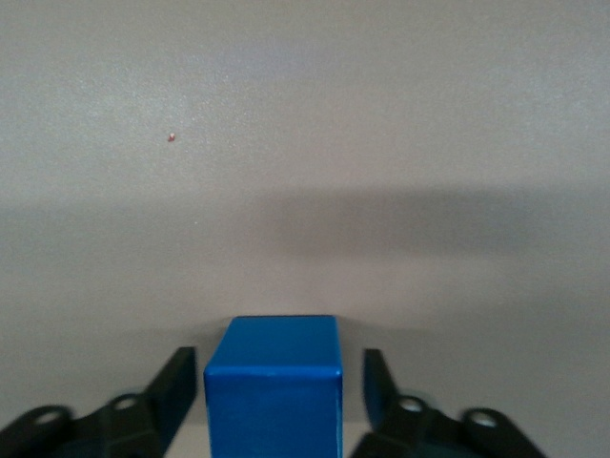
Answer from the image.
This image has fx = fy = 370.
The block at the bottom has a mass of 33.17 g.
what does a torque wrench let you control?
It lets you tighten a fastener to a set torque.
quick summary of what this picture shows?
A blue block sits between two black gripper fingers on a plain greyish surface with soft shadows.
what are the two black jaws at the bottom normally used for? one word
Gripping
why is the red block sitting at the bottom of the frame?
The block at the bottom is blue, not red.
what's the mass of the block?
33.17 g
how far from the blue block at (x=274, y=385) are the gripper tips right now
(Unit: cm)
3.1 cm
